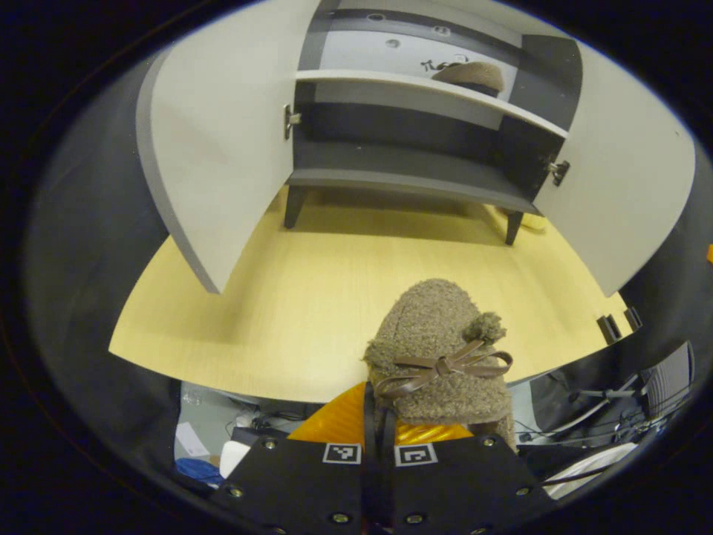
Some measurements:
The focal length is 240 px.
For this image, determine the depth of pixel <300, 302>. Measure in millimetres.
273 mm
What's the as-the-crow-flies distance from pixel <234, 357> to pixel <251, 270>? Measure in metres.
0.134 m
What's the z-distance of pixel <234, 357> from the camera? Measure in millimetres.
215 mm
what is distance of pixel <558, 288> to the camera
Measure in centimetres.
30.3 cm
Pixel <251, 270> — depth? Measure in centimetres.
30.1 cm
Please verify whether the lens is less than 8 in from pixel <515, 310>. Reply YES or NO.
NO
